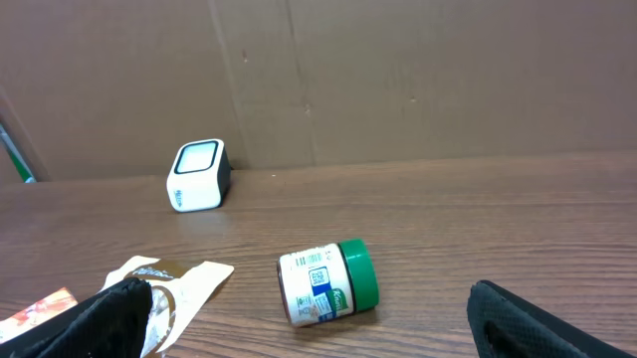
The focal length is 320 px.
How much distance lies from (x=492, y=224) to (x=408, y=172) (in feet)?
0.611

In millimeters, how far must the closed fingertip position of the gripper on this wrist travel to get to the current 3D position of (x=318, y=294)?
196

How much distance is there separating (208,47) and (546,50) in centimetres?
56.5

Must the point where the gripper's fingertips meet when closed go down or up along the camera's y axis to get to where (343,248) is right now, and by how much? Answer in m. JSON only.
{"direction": "down", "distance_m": 0.031}

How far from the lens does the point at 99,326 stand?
0.240ft

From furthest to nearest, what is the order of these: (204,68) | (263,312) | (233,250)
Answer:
(204,68) > (233,250) > (263,312)

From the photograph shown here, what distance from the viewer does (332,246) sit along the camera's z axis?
0.304 m

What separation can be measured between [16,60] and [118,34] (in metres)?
0.302

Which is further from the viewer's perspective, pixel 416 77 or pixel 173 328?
pixel 416 77

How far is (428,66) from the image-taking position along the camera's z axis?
1.739 ft

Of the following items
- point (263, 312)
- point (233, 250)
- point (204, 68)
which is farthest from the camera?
point (204, 68)

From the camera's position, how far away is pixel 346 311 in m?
0.294

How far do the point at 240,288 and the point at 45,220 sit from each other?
20.09 inches

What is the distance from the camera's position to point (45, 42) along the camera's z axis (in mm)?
685

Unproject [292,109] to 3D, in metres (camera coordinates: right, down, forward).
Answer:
(-0.045, -0.130, 0.619)

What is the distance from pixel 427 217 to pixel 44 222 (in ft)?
2.285

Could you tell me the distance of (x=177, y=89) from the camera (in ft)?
2.154

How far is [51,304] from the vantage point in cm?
38.4

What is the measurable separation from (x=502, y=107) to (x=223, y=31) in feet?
1.647

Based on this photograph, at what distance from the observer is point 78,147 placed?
0.803m

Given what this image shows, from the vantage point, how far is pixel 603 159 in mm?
499

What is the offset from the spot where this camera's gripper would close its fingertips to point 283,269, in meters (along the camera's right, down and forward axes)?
(-0.029, 0.048, 0.194)

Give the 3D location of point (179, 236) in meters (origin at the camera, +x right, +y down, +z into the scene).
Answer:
(-0.208, 0.090, 0.494)

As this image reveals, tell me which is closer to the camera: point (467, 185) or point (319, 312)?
point (319, 312)

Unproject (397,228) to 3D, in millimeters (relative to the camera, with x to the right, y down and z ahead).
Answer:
(108, 67, 427)

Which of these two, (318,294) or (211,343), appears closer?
(318,294)

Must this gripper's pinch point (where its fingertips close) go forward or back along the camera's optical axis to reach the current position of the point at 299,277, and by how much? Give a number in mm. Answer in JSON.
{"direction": "forward", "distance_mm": 188}
